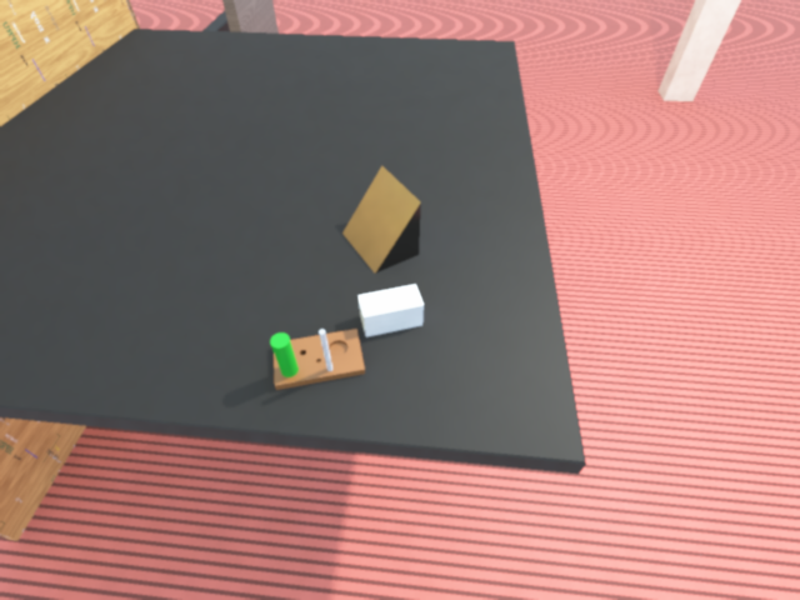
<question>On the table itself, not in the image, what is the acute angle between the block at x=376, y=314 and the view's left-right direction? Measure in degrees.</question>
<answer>15</answer>
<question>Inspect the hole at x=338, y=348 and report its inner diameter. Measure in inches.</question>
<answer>1</answer>
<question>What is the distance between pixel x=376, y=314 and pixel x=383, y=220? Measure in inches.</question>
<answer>6</answer>
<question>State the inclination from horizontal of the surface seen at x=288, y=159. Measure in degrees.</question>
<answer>0</answer>
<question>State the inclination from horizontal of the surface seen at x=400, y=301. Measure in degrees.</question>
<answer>1</answer>
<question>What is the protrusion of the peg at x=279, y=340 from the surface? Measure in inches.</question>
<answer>2</answer>
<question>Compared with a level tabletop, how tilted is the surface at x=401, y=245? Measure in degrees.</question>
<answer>89</answer>
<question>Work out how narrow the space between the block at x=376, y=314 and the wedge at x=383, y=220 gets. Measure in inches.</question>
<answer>3</answer>
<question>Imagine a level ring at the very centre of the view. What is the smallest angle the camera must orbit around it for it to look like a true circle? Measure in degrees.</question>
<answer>42</answer>
